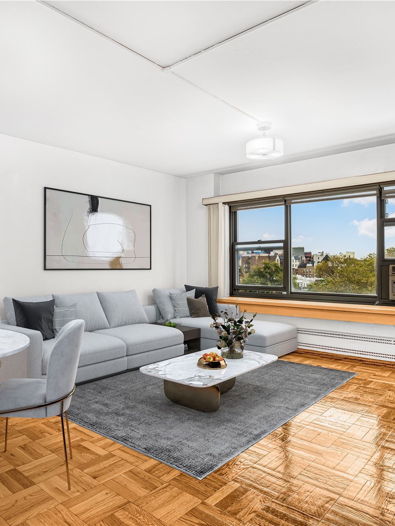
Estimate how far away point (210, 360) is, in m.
3.471
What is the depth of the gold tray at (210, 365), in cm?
348.0
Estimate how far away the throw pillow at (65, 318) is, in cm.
446.1
